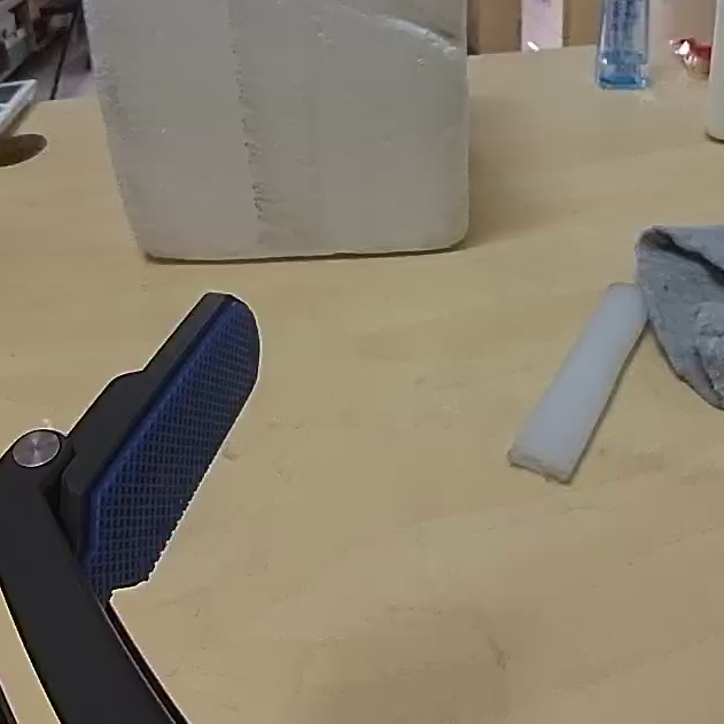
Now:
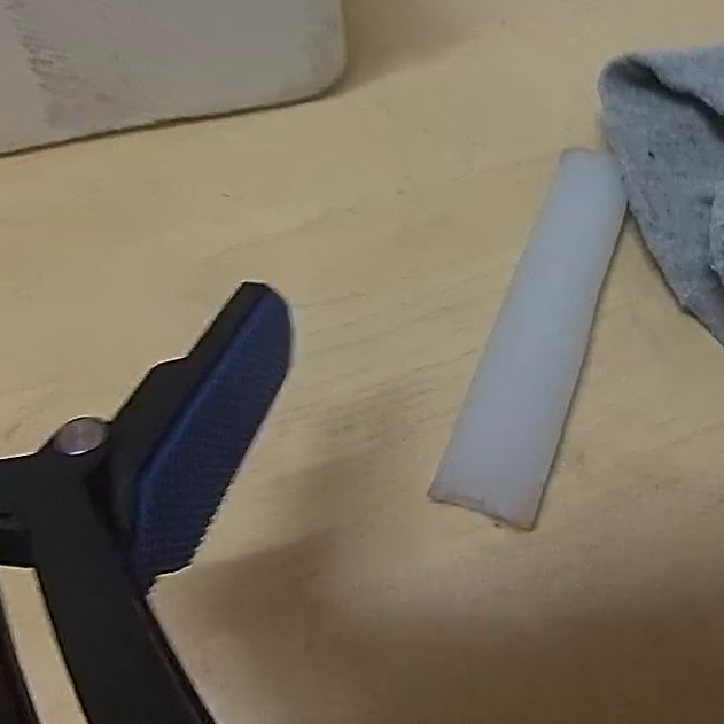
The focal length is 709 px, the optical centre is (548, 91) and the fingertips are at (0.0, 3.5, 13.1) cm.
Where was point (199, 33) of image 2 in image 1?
[376, 197]
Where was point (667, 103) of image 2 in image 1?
[680, 259]
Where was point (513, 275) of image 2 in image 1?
[570, 350]
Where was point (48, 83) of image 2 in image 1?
[265, 216]
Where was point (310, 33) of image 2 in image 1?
[448, 206]
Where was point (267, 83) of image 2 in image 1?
[416, 235]
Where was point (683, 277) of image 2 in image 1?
[679, 356]
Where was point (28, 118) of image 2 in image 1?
[243, 238]
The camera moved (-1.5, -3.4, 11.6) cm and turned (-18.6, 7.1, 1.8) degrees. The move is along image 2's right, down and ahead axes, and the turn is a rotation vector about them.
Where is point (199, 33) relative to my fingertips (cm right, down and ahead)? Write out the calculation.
Same point in image 1: (376, 197)
Lens distortion: too large to triangulate
Depth by eye ≈ 19.6 cm
Right of the camera ≈ -10.6 cm
Down from the camera ≈ -1.7 cm
From the fingertips = (right, down, depth) − fingertips = (-10.6, -1.7, 19.6) − (0.0, 3.5, 13.1) = (-10.6, -5.2, 6.5) cm
Between the fingers? no
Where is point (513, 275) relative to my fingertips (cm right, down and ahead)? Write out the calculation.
Same point in image 1: (570, 350)
Lens distortion: too large to triangulate
Depth by eye ≈ 17.4 cm
Right of the camera = (x − centre x) × depth / focal length = (513 − 548) × 17.4 / 709 = -0.9 cm
Down from the camera = (y − centre y) × depth / focal length = (275 − 91) × 17.4 / 709 = 4.5 cm
From the fingertips = (right, down, depth) − fingertips = (-0.9, 4.5, 17.4) − (0.0, 3.5, 13.1) = (-0.9, 1.0, 4.3) cm
Between the fingers? no
